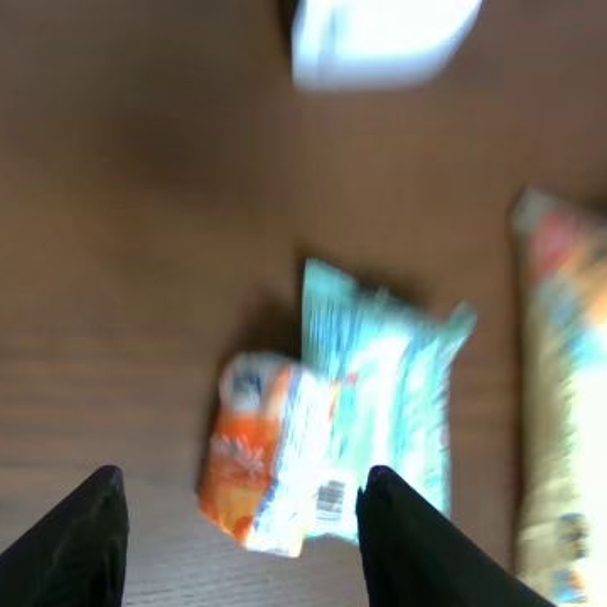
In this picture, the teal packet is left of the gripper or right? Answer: right
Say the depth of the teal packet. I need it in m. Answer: 0.234 meters
